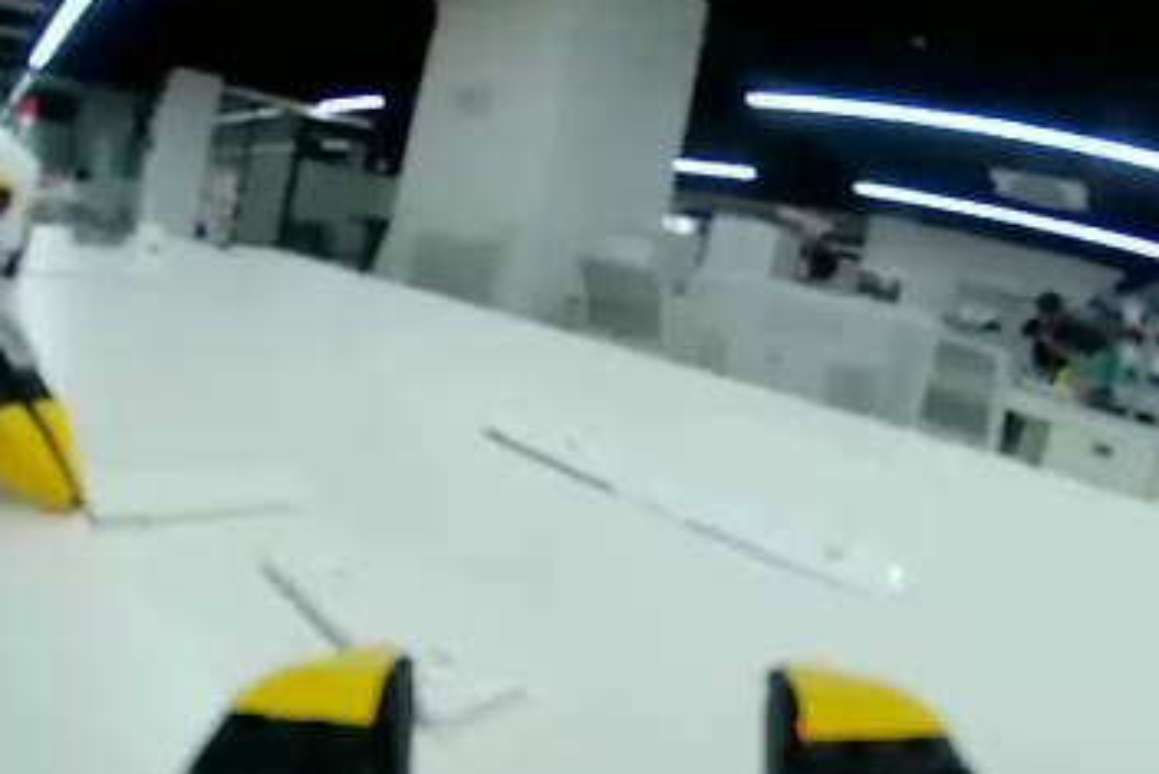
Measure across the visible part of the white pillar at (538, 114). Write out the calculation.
Actual size ≈ 139.1 cm
Endpoints: (422, 88), (679, 146)
Apparent size = √((679 − 422)² + (146 − 88)²) = 263 px
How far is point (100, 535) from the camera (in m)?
0.204
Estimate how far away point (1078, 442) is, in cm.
172.7
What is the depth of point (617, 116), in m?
3.253
